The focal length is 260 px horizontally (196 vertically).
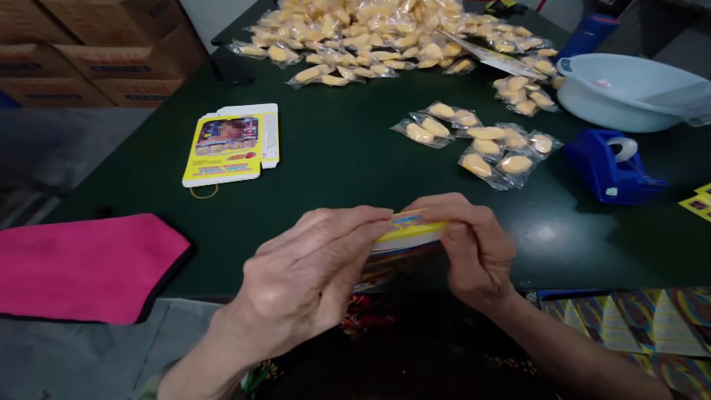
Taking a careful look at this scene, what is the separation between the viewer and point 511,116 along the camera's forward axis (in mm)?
563

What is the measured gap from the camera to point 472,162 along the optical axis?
0.40 metres

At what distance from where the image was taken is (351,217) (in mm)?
166

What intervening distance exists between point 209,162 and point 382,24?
0.70 metres

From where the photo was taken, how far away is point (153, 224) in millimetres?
342

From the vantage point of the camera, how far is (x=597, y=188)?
373 mm

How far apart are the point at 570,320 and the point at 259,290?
1113 millimetres

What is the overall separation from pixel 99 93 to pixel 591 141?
237.0 centimetres

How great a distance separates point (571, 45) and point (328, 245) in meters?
0.94

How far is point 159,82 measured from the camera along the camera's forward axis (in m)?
1.45

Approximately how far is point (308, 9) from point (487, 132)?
0.71 meters

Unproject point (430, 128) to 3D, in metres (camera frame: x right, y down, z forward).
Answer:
(0.136, -0.171, 0.449)

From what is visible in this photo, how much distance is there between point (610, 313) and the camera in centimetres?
72.6

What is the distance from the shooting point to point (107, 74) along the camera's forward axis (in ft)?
4.51

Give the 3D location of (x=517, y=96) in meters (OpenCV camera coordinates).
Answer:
(0.357, -0.299, 0.515)

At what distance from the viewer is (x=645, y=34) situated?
4.115 ft

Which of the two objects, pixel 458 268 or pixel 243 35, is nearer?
pixel 458 268

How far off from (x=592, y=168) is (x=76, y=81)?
92.97 inches

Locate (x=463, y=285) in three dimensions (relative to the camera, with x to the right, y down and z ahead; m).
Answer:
(0.072, 0.074, 0.183)
